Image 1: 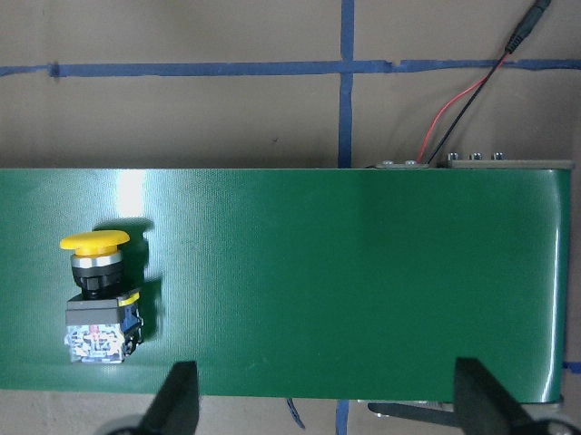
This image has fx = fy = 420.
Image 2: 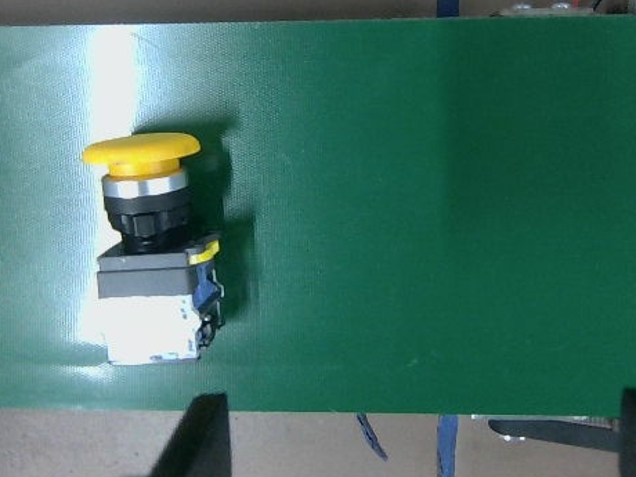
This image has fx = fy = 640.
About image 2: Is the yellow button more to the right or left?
left
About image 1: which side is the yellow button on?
left
